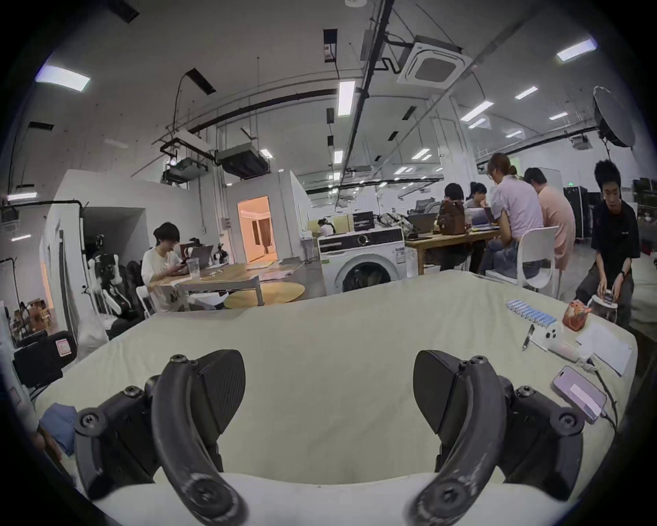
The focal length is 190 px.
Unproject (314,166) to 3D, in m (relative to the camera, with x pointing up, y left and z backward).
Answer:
(4.153, 0.584, -7.745)

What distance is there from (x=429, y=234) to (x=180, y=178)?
6549mm

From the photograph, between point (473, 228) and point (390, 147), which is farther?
point (390, 147)

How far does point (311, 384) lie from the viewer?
1.227 ft

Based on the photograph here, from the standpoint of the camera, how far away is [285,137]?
257.67 inches

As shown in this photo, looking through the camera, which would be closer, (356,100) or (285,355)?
(285,355)

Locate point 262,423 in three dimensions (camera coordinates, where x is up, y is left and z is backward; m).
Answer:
(-0.298, 0.123, -0.269)

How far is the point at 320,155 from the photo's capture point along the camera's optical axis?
24.774 feet

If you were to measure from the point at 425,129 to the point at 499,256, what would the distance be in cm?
720.5

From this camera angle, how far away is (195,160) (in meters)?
4.17

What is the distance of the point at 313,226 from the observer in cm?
712.7

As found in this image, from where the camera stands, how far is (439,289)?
779 millimetres

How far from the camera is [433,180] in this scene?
711.3 centimetres

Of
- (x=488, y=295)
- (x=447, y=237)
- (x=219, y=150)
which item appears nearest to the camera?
(x=488, y=295)

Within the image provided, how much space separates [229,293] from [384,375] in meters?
3.27

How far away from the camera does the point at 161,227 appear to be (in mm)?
1281

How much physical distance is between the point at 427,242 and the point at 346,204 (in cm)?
700.2

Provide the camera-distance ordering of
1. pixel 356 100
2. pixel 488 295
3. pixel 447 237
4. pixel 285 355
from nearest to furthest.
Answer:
1. pixel 285 355
2. pixel 488 295
3. pixel 447 237
4. pixel 356 100

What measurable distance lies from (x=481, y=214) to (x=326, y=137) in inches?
295.44

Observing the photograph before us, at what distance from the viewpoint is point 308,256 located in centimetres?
645.6

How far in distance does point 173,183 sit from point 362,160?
24.717 ft

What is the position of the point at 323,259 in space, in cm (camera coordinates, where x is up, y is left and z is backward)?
(2.3, 3.5, -127.8)

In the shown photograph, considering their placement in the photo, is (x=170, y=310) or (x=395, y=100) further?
(x=395, y=100)
